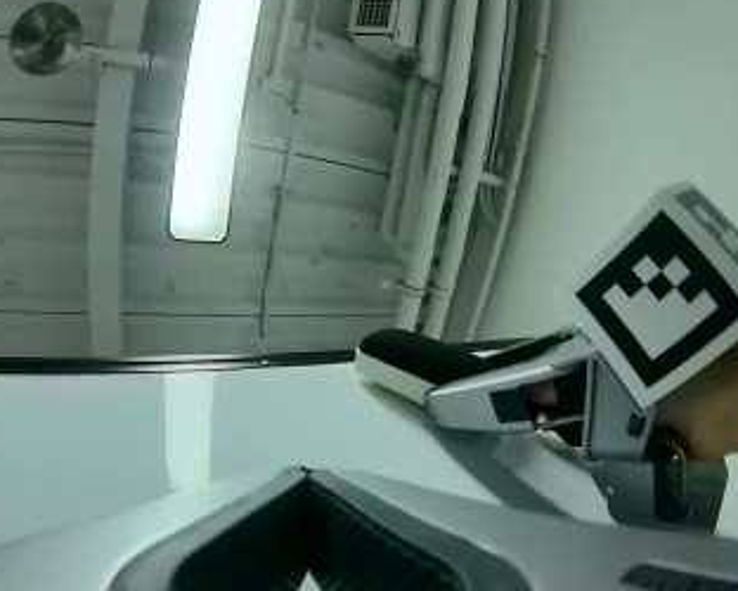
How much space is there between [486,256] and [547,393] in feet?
5.387

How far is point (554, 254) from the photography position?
60.79 inches

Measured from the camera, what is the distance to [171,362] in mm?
238

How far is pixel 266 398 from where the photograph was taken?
0.754ft

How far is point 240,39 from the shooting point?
2.853ft

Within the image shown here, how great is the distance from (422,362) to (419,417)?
1.54 inches

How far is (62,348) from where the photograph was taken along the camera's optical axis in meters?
1.119

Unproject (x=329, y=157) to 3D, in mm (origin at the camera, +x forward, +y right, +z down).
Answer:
(1489, -158, -603)

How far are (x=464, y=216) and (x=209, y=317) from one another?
1.185 m

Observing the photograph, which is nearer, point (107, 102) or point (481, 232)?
point (107, 102)

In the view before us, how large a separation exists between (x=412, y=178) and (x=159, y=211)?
1044 mm

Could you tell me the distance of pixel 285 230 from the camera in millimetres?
1489

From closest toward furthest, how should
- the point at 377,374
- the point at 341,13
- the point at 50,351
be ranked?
the point at 377,374, the point at 50,351, the point at 341,13

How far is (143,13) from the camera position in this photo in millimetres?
772

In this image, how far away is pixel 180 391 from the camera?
0.211 meters

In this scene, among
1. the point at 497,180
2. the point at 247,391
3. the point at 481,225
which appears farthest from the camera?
the point at 481,225

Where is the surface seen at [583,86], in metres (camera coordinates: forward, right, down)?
(1.401, 0.986, -0.924)

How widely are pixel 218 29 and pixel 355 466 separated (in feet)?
3.783

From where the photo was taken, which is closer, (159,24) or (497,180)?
(159,24)

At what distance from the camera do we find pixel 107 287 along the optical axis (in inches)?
38.75

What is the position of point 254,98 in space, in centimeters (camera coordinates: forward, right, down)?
(123.2, -42.2, -77.4)

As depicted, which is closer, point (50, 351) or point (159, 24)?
point (159, 24)

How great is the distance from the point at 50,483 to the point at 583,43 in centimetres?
209.8
